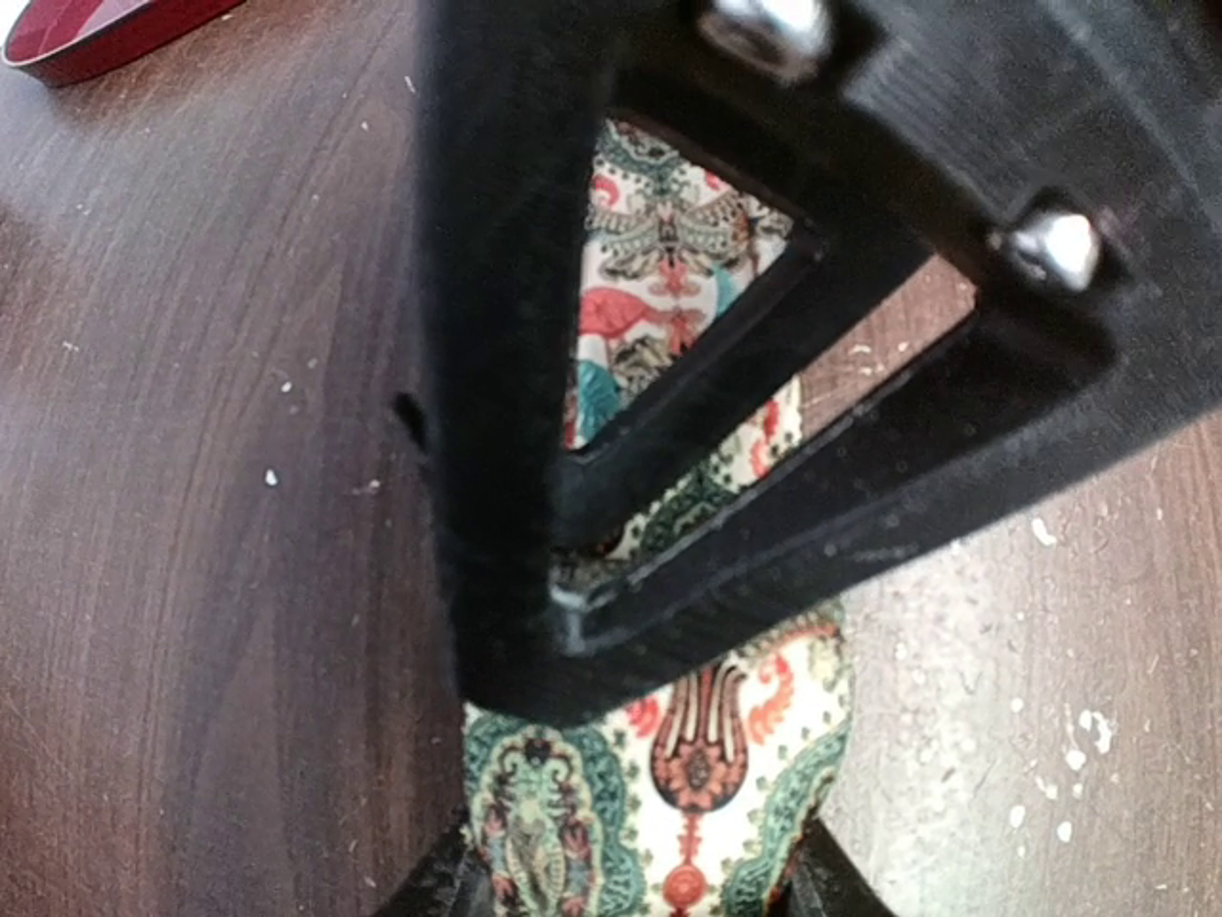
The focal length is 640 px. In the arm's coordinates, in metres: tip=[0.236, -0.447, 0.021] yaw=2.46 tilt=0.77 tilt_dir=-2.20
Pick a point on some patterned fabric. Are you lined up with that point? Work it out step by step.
Patterned fabric: pixel (669, 807)
Going straight down, the gripper lands at: (635, 805)
Error right in the picture ≈ 0.005 m
Error up in the picture ≈ 0.004 m
Picture right, in the arm's axes = (cos(yaw), sin(yaw)) = (cos(2.46), sin(2.46)) = (-0.777, 0.630)
Picture up, in the arm's axes = (-sin(yaw), cos(yaw)) = (-0.630, -0.777)
Move = error right × picture right + error up × picture up = 0.005 × (-0.777, 0.630) + 0.004 × (-0.630, -0.777) = (-0.006, 0.000) m
Goal = tip + move = (0.236, -0.447) + (-0.006, 0.000) = (0.230, -0.447) m
Length of the move = √((-0.006)² + 0.000²) = 0.006 m
Lined up (within 0.02 m)? 0.006 < 0.02, so yes
